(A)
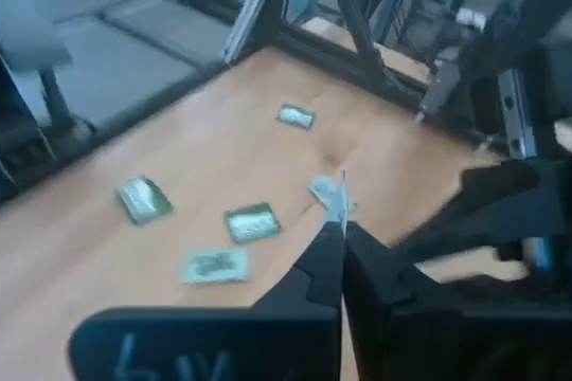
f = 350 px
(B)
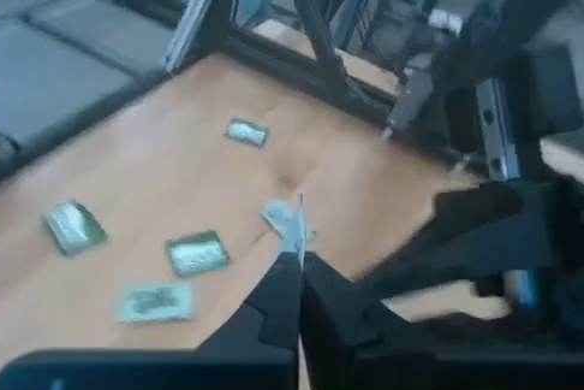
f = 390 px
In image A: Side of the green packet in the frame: left.
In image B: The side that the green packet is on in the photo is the left.
